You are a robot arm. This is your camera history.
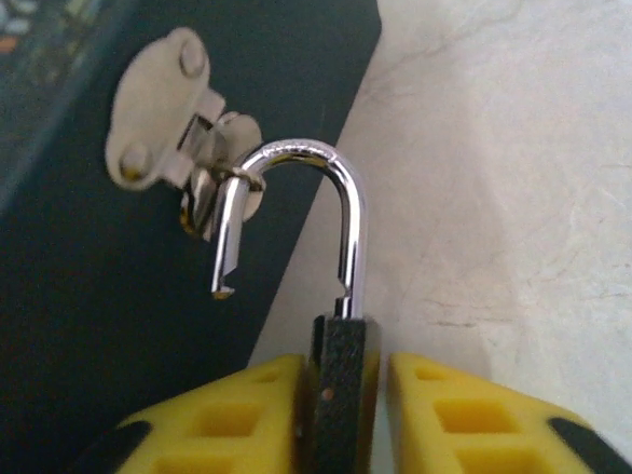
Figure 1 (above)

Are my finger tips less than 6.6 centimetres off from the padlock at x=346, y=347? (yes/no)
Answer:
yes
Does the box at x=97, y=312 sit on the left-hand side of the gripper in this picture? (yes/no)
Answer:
yes
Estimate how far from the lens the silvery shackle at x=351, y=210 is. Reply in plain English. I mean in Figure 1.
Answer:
7.8 centimetres or so.
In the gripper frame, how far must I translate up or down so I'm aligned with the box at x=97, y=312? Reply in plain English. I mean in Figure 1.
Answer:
The box at x=97, y=312 is 3.8 centimetres up.
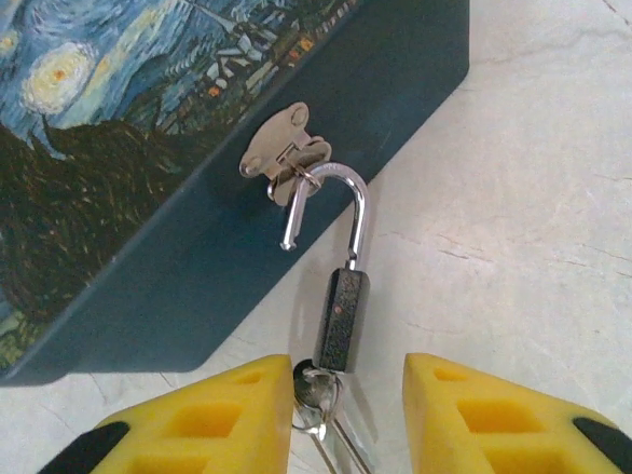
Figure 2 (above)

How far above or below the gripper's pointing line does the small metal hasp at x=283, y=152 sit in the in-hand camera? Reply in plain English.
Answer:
4.0 centimetres up relative to the gripper axis.
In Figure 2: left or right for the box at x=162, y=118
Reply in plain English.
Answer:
Pretty sure it's left.
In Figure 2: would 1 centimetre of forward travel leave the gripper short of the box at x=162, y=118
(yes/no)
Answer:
yes
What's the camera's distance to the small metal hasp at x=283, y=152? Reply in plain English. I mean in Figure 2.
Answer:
10.4 centimetres.
